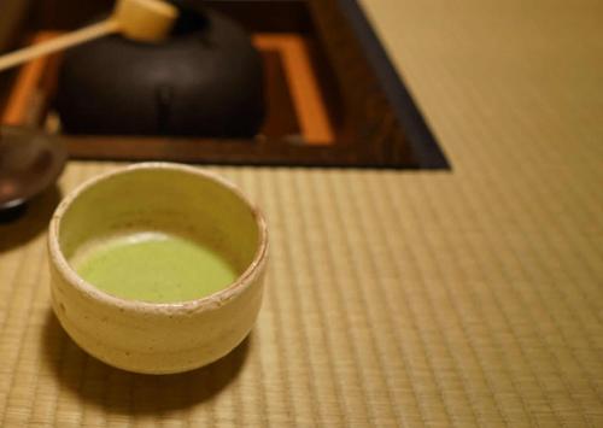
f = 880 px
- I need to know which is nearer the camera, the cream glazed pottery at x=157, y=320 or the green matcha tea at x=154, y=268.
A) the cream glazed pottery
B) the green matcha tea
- A)
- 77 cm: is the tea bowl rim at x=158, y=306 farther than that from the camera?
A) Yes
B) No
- B)
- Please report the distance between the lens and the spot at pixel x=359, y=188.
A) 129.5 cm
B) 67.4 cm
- B)
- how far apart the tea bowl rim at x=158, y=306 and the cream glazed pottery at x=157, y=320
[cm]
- 0.7 cm
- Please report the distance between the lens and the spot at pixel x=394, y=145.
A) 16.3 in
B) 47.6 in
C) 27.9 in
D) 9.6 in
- C)
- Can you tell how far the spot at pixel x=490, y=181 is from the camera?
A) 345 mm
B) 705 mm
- B)
